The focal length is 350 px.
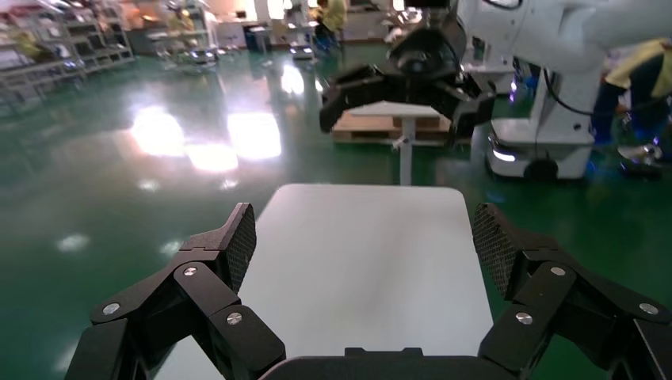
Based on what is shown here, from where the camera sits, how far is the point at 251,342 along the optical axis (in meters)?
0.080

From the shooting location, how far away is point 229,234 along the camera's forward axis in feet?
0.430

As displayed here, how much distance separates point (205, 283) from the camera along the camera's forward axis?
101 mm

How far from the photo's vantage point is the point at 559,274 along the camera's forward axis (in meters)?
0.101

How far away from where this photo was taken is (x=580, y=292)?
0.340 feet

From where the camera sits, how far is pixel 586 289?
10.2 cm

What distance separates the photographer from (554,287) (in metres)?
0.095

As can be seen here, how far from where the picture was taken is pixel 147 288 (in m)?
0.101
